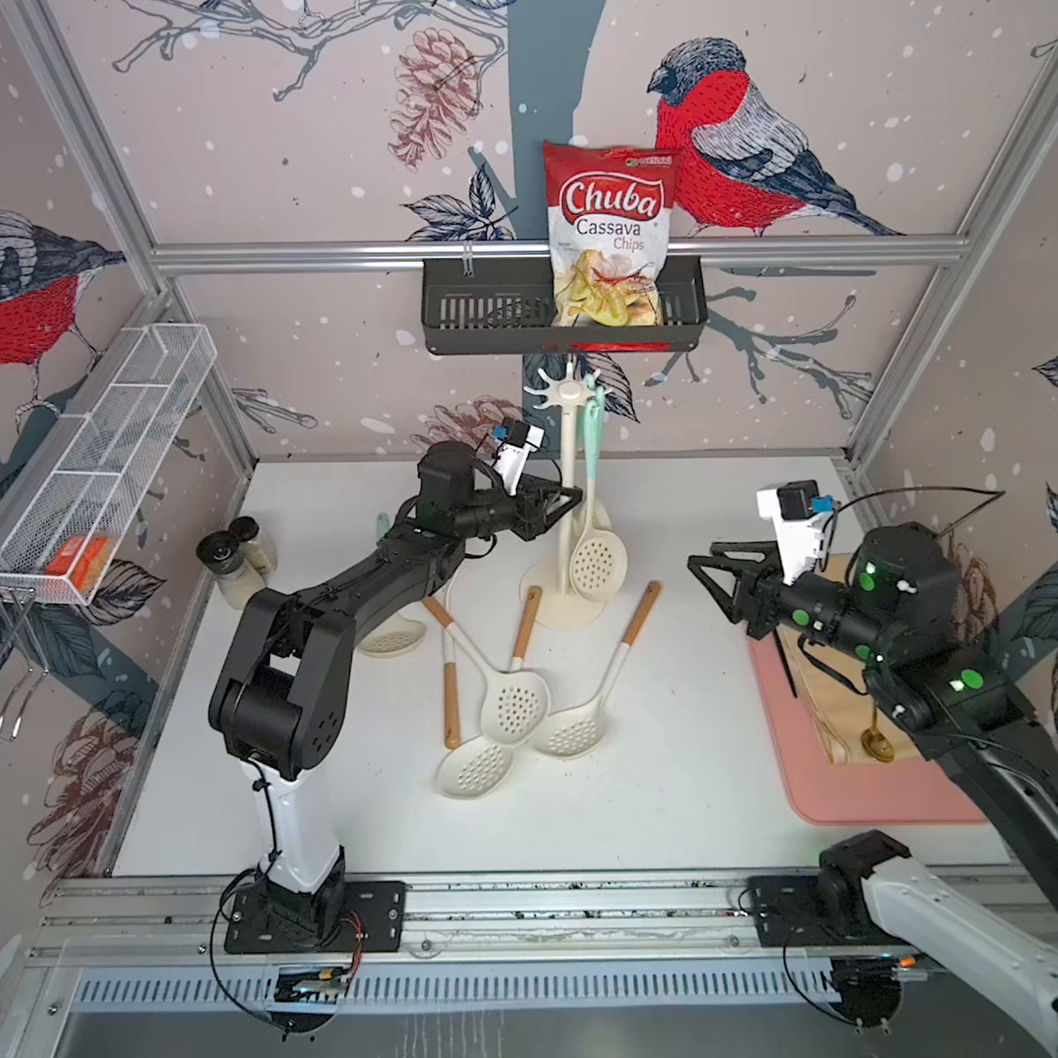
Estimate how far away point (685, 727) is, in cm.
89.4
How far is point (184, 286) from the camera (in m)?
1.000
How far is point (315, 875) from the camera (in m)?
0.622
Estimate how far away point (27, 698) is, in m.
0.639
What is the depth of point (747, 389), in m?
1.202
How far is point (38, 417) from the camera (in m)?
0.770
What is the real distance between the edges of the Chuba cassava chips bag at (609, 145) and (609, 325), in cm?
22.8
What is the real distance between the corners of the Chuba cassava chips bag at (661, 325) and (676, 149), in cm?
22.2
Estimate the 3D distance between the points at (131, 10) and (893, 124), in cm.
94.9
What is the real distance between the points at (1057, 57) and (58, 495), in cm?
128.0
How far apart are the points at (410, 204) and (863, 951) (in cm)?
110.8
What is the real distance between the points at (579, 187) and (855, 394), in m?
0.702
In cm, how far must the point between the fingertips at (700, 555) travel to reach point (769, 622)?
10.5
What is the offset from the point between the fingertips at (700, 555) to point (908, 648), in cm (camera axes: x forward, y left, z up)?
-16.7, -12.2, -6.4
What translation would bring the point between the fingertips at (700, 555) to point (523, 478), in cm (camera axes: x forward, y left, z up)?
11.0, 18.9, 8.7
